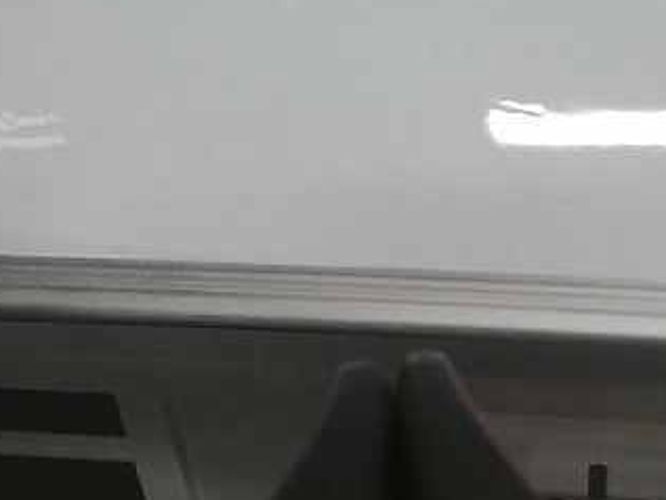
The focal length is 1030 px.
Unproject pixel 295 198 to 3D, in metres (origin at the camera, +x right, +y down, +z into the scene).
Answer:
(-0.012, -0.016, 0.327)

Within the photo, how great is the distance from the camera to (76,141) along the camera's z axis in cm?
34.4

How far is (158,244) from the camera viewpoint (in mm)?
340

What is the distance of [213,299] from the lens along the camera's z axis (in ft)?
1.093

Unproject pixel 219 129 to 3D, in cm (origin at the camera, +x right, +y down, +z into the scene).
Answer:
(-3.6, -3.9, 33.1)

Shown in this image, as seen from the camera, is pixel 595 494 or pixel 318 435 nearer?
pixel 318 435

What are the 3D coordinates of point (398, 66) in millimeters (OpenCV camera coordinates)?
(20, -57, 314)

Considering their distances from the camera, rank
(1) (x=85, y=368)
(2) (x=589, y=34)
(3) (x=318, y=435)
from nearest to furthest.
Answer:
(3) (x=318, y=435), (2) (x=589, y=34), (1) (x=85, y=368)

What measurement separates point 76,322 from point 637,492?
0.724 feet

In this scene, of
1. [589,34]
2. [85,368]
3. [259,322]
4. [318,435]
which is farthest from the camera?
[85,368]

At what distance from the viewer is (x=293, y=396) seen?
1.318 feet

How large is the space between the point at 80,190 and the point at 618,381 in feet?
0.604

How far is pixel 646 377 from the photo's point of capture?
318 millimetres

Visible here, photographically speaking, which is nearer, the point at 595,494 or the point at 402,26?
the point at 402,26

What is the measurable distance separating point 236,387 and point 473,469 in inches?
12.53

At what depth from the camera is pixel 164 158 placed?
33.7 centimetres

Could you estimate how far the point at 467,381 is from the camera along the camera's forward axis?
33.6 centimetres

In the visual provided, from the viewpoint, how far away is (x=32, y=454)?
0.459m

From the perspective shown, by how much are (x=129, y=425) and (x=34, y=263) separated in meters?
0.101

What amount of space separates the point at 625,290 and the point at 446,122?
7.4 centimetres

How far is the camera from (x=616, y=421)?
0.380m

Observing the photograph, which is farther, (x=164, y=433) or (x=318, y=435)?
(x=164, y=433)

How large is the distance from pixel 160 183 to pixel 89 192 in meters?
0.025
